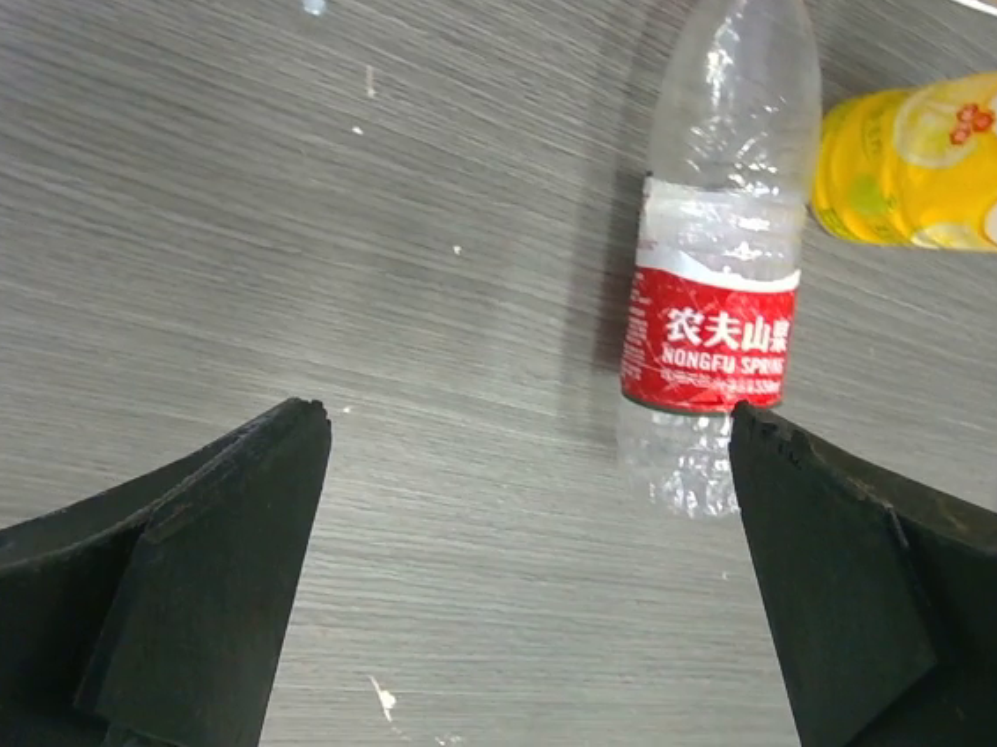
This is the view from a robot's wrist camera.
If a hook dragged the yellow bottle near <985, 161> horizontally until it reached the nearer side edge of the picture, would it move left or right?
right
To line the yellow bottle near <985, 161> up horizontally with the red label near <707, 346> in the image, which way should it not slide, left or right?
right
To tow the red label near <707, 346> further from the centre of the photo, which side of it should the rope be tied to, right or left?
right
